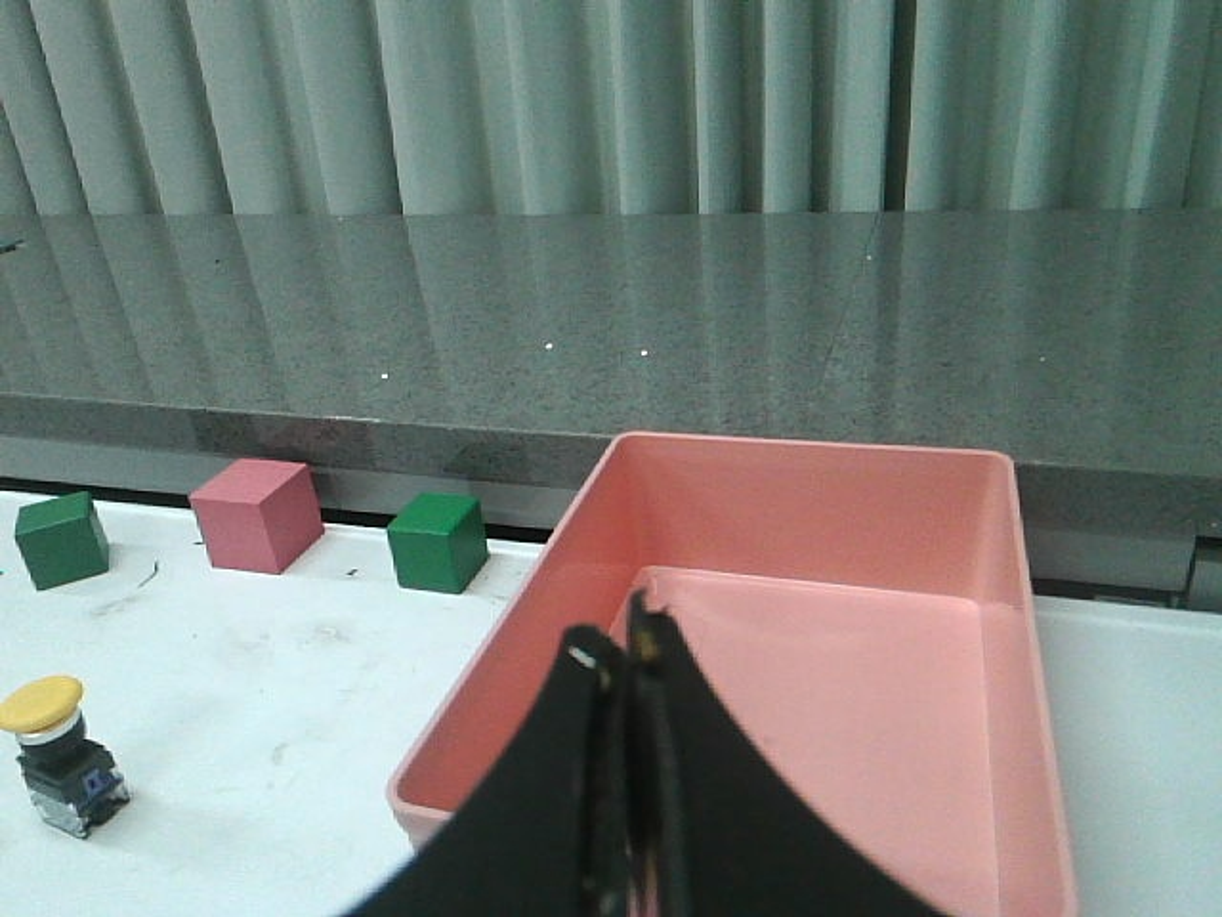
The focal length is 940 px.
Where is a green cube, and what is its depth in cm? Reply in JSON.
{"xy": [440, 545], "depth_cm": 62.6}
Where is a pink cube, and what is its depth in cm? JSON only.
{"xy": [256, 511], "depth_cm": 66.2}
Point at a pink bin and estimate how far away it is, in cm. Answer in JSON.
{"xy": [846, 591], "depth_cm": 60.3}
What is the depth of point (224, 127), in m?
1.377
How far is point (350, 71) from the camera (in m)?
1.297
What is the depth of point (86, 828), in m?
0.481
